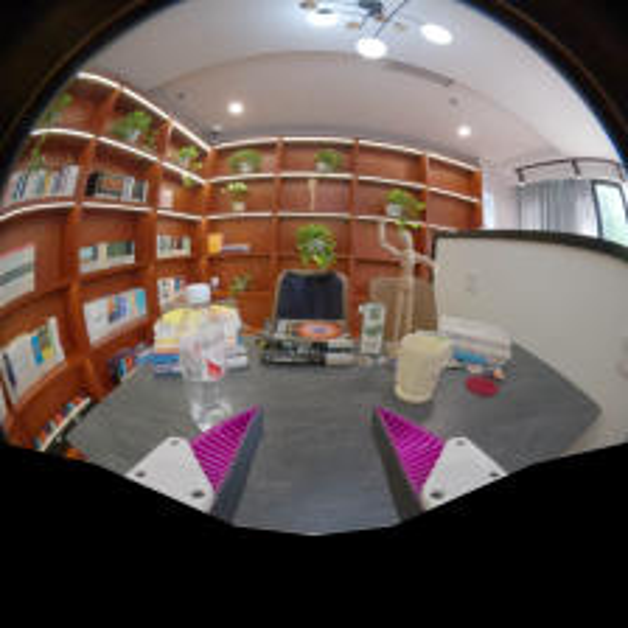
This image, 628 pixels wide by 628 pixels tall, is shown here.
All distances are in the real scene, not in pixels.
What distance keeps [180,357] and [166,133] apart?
2.26m

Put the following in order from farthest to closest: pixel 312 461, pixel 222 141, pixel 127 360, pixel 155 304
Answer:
1. pixel 222 141
2. pixel 155 304
3. pixel 127 360
4. pixel 312 461

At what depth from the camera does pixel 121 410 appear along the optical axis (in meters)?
0.32

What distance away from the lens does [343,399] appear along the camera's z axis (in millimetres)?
440

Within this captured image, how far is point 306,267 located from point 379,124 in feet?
5.81

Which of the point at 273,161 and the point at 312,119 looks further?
the point at 273,161

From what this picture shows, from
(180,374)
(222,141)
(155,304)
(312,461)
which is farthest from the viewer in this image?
(222,141)

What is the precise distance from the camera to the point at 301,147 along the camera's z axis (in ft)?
7.45

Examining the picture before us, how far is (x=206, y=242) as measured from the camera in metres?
2.50

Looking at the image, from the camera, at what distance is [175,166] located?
1666 mm

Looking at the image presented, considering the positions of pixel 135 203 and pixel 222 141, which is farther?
pixel 222 141

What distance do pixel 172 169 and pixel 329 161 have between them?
61.65 inches

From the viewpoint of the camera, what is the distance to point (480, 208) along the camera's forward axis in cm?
219.2

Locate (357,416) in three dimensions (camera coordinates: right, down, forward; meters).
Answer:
(0.073, 0.176, 0.389)

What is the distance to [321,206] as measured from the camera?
2.44m

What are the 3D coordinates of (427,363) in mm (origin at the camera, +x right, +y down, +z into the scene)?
(196, 87, 389)

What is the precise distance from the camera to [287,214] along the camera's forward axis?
237.4cm

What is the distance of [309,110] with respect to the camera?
1709 mm

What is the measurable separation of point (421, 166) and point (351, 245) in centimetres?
129.4

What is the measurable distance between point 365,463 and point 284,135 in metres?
2.82

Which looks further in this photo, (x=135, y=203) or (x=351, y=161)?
(x=351, y=161)

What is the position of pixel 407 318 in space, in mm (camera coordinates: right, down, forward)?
(243, 13, 610)

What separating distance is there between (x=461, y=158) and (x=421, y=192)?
32.35 inches
